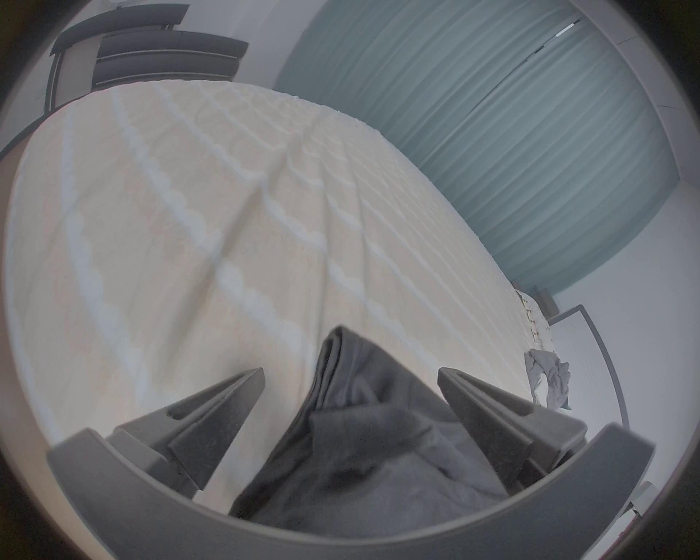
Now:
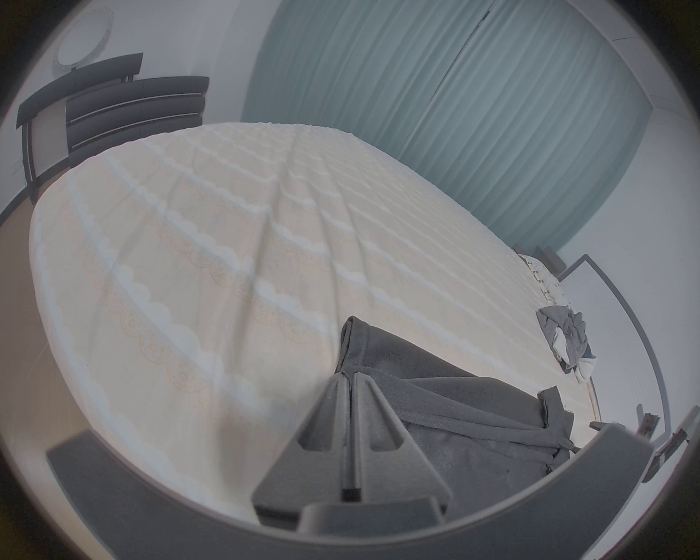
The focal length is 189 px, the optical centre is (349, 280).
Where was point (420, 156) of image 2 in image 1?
[441, 170]
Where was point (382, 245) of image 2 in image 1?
[390, 252]
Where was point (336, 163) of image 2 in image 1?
[356, 153]
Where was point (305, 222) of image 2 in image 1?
[306, 203]
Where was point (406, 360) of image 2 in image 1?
[393, 402]
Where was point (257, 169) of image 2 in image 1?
[267, 135]
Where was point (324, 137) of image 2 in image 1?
[349, 125]
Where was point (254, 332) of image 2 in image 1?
[200, 335]
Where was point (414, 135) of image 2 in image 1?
[440, 148]
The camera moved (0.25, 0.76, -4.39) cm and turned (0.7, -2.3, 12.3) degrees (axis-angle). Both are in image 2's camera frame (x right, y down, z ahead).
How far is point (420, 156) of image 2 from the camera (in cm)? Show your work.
In image 1: (441, 170)
Lens distortion: too large to triangulate
Depth: about 123.9 cm
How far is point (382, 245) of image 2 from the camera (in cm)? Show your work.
In image 1: (390, 252)
Lens distortion: small
Without the rotation = (390, 252) rotated by (-0.7, 2.3, -12.3) degrees = (391, 245)
Parallax in x = 391 - 382 = 9 px, too small to triangulate
Depth: about 28.2 cm
